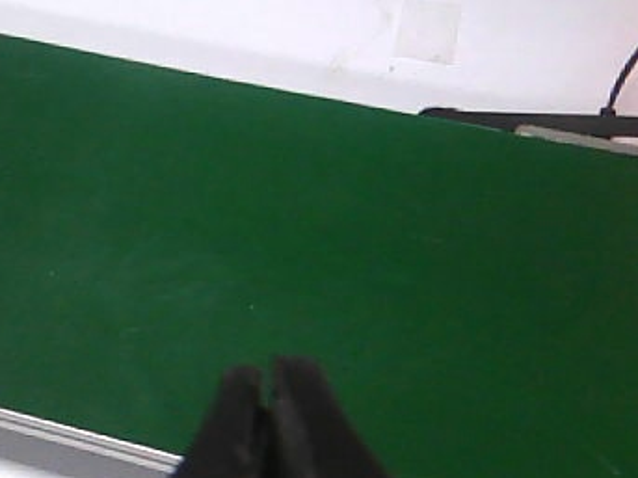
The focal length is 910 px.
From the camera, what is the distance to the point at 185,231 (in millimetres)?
327

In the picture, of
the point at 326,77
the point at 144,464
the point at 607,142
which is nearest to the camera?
the point at 144,464

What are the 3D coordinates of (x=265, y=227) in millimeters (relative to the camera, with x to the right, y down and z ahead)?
(-19, -4, 328)

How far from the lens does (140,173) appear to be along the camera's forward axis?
33.8 cm

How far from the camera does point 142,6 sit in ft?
1.543

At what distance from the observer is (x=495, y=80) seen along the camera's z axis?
1.468 ft

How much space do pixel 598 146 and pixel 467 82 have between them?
0.114 metres

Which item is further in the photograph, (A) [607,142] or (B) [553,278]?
(A) [607,142]

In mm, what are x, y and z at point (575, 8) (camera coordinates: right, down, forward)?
(130, -118, 471)

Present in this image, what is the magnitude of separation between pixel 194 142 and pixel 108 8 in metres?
0.163

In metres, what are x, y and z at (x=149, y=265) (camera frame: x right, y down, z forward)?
(-0.060, 0.009, 0.320)

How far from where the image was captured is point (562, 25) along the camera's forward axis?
46.6 cm

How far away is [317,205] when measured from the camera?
332mm

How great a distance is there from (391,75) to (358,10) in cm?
4.6

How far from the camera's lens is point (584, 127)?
0.358 m

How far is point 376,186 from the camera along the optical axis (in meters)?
0.336

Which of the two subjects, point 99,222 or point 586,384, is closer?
point 586,384

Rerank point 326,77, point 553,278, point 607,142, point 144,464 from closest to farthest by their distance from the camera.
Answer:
point 144,464
point 553,278
point 607,142
point 326,77

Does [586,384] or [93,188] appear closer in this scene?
[586,384]

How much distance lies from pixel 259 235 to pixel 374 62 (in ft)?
0.527

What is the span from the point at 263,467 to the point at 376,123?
269 mm

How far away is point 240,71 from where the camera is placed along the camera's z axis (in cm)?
44.9

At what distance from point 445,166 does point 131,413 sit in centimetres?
14.3
